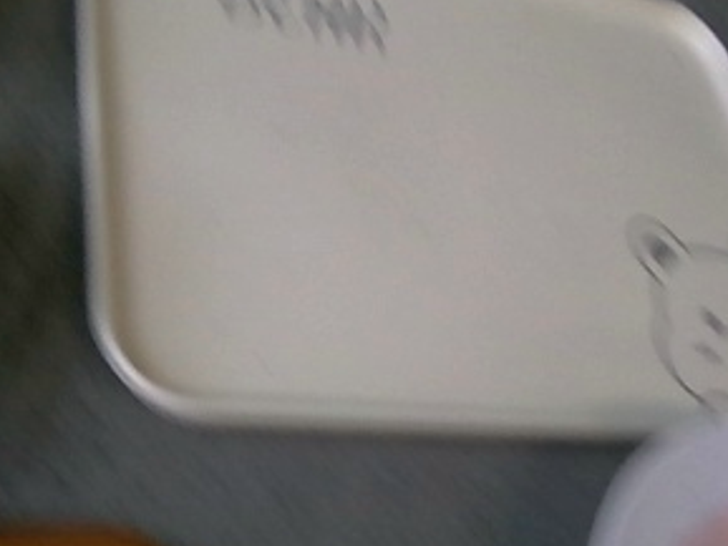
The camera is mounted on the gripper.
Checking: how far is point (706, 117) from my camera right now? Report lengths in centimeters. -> ~56.6 cm
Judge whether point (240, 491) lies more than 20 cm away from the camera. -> Yes
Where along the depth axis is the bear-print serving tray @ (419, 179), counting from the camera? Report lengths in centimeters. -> ~41.5 cm
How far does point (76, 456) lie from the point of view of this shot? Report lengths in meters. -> ~0.277 m
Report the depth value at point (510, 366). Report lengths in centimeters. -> ~38.6 cm
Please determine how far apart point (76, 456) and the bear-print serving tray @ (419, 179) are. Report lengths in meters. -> ~0.194 m
